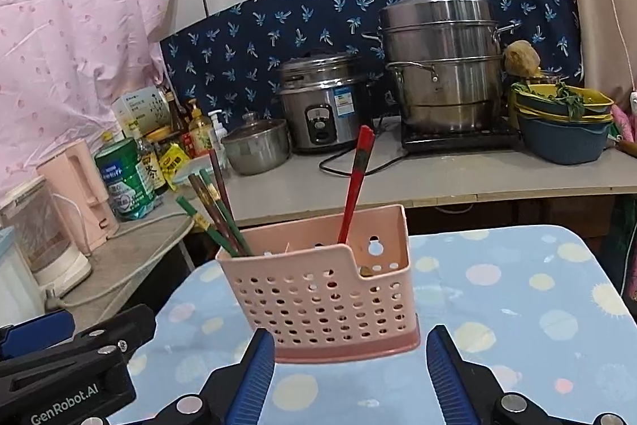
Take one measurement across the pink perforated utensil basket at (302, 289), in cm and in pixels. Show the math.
Actual span ~ 15.9 cm
Edge pixels: (307, 219), (330, 362)
Span in pixels = sqrt((330 - 307)**2 + (362 - 219)**2) = 145 px
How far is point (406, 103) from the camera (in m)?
0.761
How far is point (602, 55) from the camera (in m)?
0.714
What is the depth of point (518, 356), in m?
0.323
